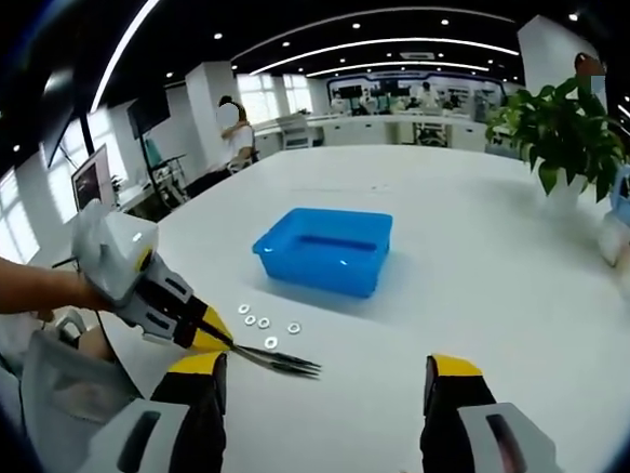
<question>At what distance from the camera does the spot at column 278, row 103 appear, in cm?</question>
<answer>504.9 cm</answer>
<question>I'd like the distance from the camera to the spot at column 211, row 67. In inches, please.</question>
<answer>111.7 in</answer>
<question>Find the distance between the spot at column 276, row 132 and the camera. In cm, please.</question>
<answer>293.8 cm</answer>
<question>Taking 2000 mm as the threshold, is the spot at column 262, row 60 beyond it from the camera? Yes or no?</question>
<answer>Yes</answer>
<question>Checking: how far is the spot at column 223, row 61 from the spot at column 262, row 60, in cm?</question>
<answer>111.9 cm</answer>
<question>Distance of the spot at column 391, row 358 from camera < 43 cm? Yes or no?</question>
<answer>Yes</answer>
